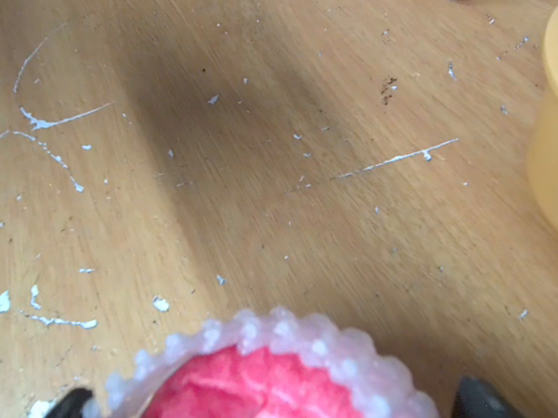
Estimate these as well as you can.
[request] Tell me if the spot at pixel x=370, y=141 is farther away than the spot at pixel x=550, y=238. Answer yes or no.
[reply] Yes.
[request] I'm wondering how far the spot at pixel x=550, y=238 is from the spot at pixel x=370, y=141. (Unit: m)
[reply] Approximately 0.081 m.
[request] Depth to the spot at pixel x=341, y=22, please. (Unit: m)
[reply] Approximately 0.257 m.
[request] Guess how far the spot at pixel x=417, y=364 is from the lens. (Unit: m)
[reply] Approximately 0.158 m.
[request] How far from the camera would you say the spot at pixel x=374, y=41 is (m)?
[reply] Approximately 0.246 m.
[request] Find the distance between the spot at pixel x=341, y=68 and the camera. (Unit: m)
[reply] Approximately 0.237 m.
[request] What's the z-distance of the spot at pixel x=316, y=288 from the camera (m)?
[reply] Approximately 0.176 m.
